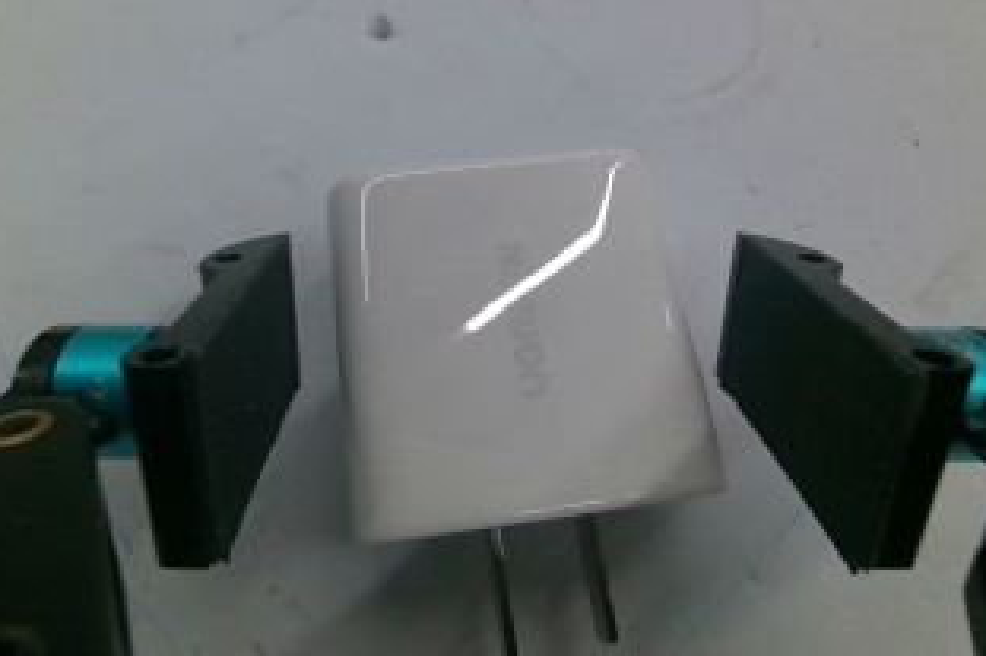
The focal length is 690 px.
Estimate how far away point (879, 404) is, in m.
0.066
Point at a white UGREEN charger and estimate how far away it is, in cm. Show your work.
Pixel: (521, 381)
Edges: (350, 420), (701, 387)
Size in pixels = √((701 − 350)² + (420 − 387)²) = 353 px
Physical size ≈ 4.0 cm
Distance = focal length × physical size / size in pixels = 690 × 4.0 / 353 = 7.8 cm
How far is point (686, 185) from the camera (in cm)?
12.7
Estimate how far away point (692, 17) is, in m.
0.142
